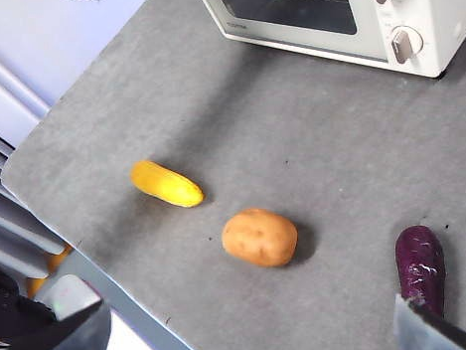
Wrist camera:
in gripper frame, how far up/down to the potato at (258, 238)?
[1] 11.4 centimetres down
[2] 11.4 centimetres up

[1]

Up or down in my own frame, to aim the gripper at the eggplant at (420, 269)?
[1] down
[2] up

[1]

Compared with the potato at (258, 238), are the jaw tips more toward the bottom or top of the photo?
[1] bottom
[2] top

[1]

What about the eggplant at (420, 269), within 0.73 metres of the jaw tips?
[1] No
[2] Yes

[2]

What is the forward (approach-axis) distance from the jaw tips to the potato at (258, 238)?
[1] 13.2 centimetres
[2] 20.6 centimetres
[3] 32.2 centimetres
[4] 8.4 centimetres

[3]

